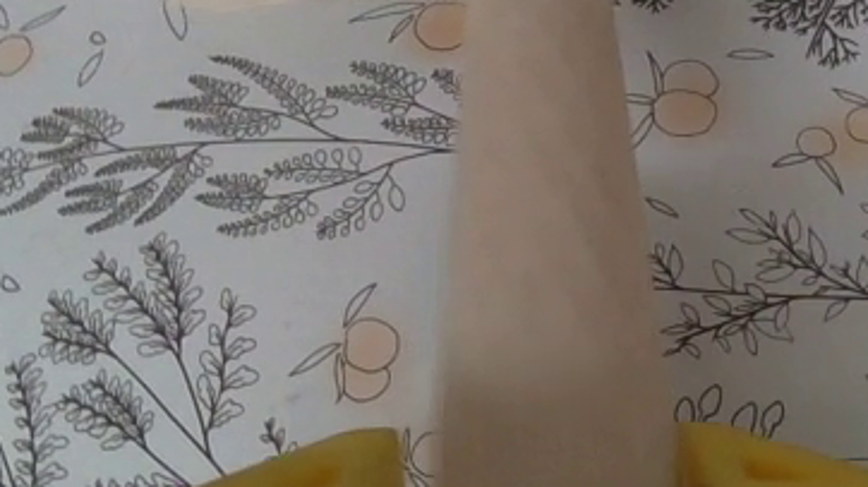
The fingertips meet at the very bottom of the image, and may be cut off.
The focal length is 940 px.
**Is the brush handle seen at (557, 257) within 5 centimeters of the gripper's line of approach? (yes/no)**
yes

